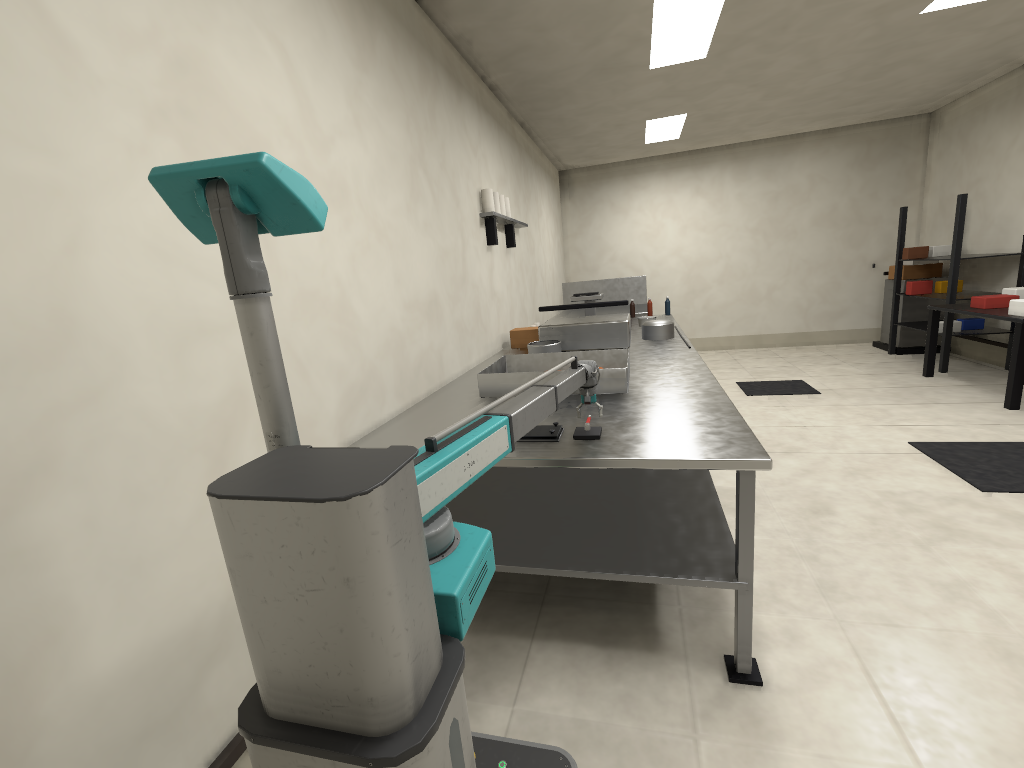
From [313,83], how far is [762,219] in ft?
22.926

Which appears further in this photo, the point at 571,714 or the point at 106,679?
the point at 571,714

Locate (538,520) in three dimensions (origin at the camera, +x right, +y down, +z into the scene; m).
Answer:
(0.120, 0.619, 2.118)

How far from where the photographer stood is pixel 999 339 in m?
5.163

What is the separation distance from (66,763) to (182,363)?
0.885 meters

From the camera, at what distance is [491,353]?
3.822 m

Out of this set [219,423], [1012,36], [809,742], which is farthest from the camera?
[1012,36]

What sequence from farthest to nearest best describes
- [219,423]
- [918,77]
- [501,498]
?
1. [918,77]
2. [501,498]
3. [219,423]

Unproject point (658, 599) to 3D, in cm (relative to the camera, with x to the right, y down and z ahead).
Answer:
(66.0, 97.0, 210.4)

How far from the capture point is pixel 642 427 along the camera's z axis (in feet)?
5.920

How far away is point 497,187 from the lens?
4.154 meters

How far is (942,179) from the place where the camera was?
6.022 meters

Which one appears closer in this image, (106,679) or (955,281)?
(106,679)

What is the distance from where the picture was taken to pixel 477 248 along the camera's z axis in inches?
140.75

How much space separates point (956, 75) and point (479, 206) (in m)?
5.332

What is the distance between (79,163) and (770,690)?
8.121 feet

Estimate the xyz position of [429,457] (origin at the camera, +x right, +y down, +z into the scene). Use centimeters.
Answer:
(-15.9, 14.2, 90.1)

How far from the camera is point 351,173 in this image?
2014 mm

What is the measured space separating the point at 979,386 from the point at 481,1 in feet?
18.226

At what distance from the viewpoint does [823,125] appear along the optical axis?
6330mm

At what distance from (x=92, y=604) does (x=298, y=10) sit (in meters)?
1.994

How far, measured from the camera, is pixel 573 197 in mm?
7567
